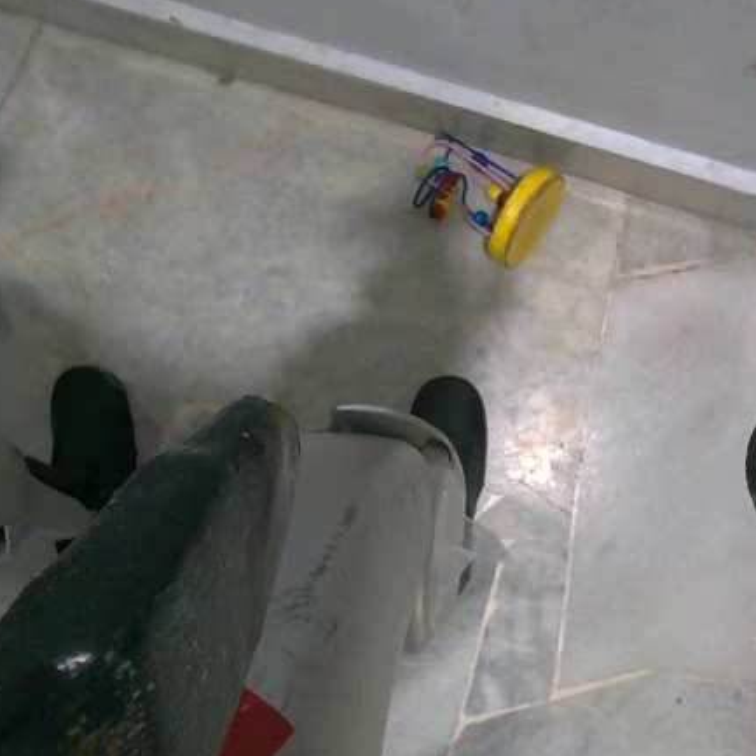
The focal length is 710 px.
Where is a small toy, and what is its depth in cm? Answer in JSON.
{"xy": [522, 208], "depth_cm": 53.7}
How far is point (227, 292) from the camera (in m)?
0.637
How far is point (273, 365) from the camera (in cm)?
63.8
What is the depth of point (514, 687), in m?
0.636
